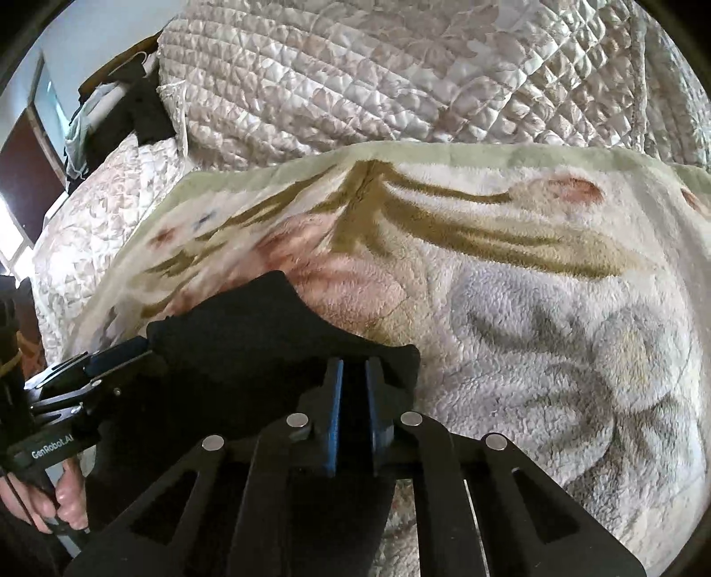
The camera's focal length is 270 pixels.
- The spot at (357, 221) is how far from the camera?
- 8.4 inches
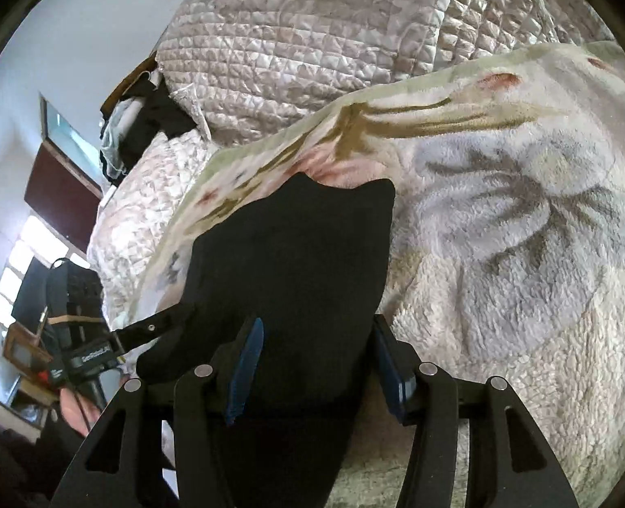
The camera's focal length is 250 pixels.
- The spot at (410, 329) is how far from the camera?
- 4.1 inches
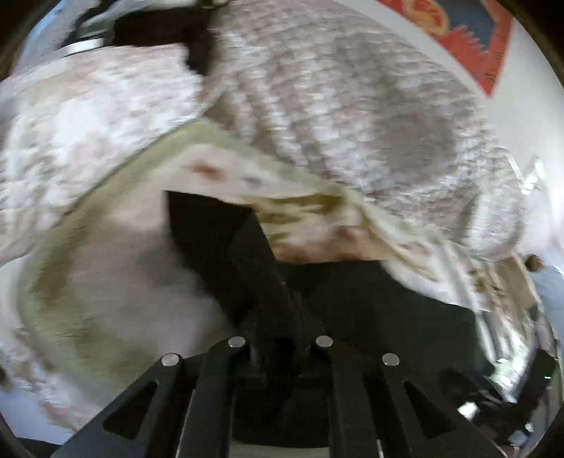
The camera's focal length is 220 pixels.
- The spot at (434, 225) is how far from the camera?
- 22.9 inches
